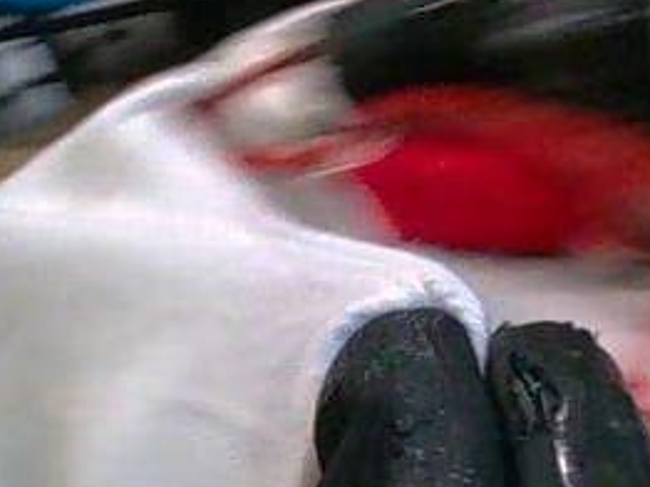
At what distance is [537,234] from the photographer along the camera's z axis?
0.449 m

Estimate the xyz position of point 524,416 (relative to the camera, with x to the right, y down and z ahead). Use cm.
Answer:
(1.5, 1.3, 7.2)

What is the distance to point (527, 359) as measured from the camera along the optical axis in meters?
0.080

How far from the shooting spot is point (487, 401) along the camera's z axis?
7.5 centimetres

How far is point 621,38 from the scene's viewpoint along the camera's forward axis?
190 millimetres

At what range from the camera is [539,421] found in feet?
0.231

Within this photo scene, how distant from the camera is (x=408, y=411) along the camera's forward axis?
0.235ft

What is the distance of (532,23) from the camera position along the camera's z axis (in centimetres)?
20.4

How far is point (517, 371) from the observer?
0.256 feet

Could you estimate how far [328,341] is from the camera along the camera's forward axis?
107 mm
